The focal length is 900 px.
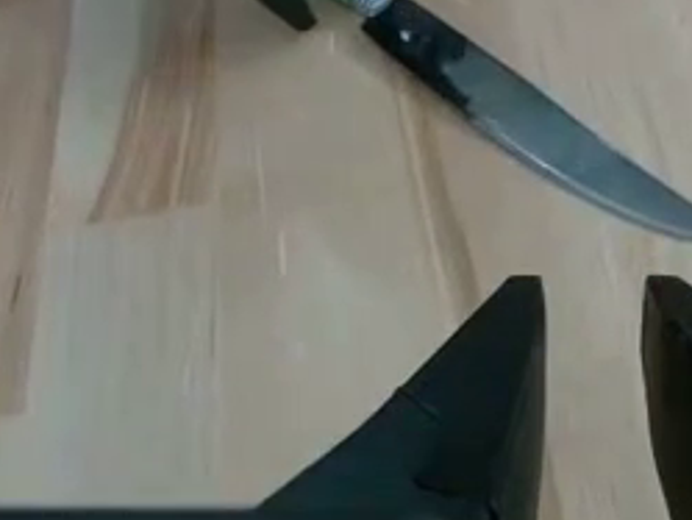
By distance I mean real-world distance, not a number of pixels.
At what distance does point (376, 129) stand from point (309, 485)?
187 mm

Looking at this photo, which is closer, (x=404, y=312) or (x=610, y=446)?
(x=610, y=446)

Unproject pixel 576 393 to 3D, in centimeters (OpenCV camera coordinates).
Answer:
(5.0, 2.9, 19.5)

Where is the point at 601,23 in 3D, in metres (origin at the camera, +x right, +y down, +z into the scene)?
(0.074, -0.069, 0.250)

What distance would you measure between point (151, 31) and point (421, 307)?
0.128 m

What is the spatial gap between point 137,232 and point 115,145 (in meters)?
0.031

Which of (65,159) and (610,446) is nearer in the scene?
(610,446)

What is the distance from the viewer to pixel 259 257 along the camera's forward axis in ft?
0.753

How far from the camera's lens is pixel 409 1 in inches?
10.14

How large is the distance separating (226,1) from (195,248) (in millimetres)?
90

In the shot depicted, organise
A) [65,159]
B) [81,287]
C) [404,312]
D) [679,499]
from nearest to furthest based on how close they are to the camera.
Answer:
[679,499] < [404,312] < [81,287] < [65,159]

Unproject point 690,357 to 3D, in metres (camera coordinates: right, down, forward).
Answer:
(0.033, 0.009, 0.083)

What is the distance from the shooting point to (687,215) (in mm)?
212

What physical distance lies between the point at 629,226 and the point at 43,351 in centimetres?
14.0

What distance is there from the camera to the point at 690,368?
0.084 metres

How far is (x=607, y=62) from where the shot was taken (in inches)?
9.54

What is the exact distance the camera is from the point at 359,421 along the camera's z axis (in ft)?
0.663

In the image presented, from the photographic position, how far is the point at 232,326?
22.1 centimetres

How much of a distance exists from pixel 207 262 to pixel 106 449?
4.8cm

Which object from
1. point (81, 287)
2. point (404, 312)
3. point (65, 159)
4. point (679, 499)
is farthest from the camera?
point (65, 159)

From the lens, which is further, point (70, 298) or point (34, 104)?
point (34, 104)

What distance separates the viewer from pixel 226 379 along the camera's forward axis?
21.3cm

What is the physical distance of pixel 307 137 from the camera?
0.811 ft
